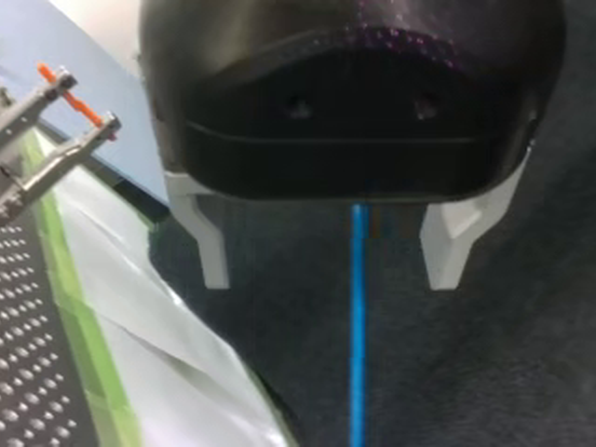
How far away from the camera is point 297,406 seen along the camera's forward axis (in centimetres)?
85.7

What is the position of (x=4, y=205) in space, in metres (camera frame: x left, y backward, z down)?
(0.113, -0.218, -0.007)

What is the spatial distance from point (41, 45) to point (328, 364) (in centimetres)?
78.5

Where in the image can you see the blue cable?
(358, 336)

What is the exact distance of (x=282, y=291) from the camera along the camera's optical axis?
2.950ft

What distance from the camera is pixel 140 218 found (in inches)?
39.10

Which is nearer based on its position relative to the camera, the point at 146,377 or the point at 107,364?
the point at 107,364

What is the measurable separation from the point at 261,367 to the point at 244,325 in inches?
2.85

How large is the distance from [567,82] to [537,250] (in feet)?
0.975

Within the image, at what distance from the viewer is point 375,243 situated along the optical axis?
0.896 metres

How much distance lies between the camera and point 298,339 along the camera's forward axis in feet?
2.907

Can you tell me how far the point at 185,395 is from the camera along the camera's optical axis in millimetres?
577

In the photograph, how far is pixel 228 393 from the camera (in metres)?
0.683

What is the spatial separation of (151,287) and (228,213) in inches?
7.43

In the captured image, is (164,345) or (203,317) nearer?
(164,345)

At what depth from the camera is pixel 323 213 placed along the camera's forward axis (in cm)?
91.1

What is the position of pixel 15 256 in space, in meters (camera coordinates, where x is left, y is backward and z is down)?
(0.234, -0.467, 0.027)

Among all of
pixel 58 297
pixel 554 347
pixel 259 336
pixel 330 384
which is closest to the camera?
pixel 58 297
